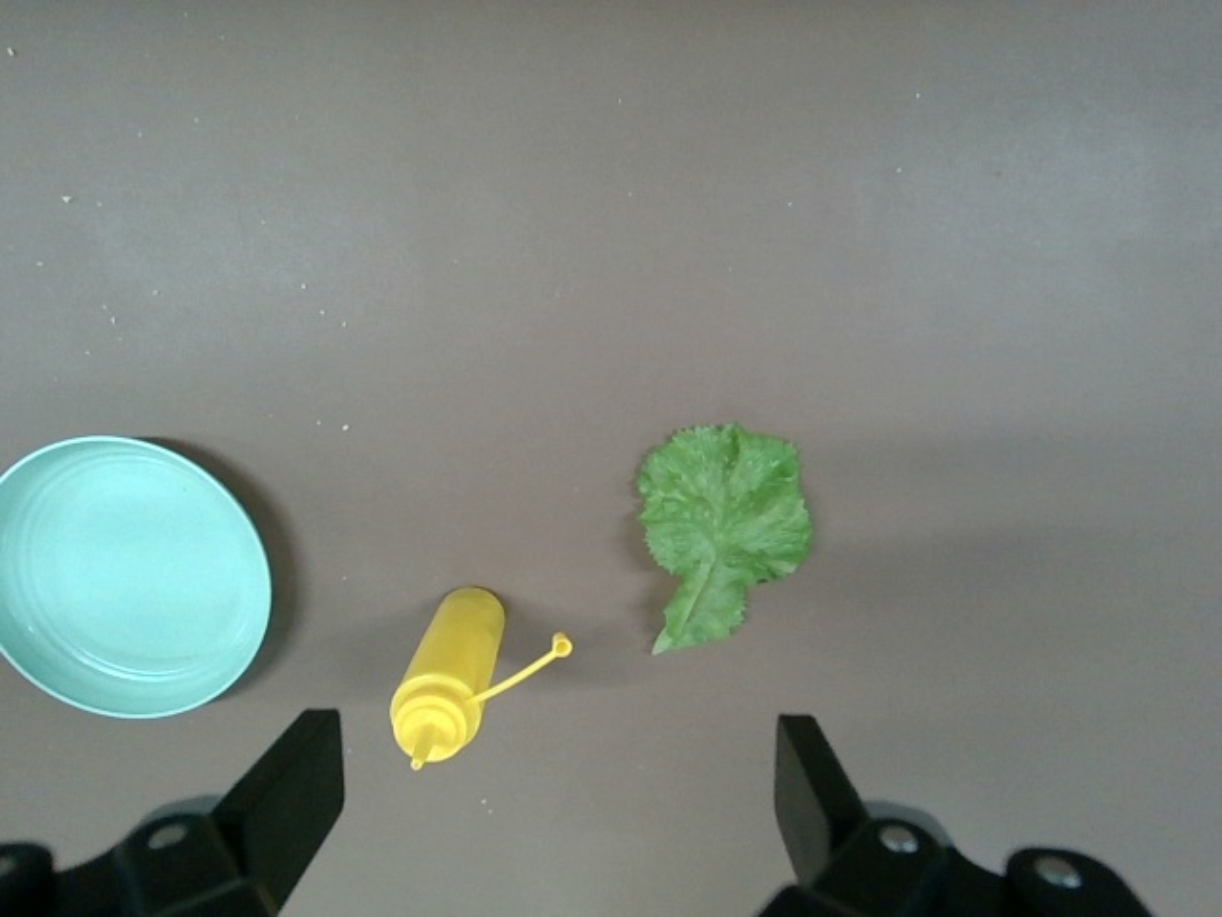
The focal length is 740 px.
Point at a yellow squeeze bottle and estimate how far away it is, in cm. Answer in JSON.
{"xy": [443, 692], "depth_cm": 38.3}
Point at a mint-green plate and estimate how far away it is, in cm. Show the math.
Pixel: (134, 562)
Endpoints: (135, 440), (135, 717)
Apparent size = 717 − 440 = 277 px
Actual size ≈ 19.5 cm
Distance = focal length × actual size / apparent size = 740 × 19.5 / 277 = 52.1 cm
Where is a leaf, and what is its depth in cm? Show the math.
Pixel: (722, 507)
Endpoints: (716, 427), (736, 630)
Apparent size = √((736 − 716)² + (630 − 427)²) = 204 px
Actual size ≈ 14.2 cm
Distance = focal length × actual size / apparent size = 740 × 14.2 / 204 = 51.5 cm
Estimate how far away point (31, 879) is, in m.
0.097
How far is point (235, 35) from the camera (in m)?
0.451
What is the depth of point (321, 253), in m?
0.476
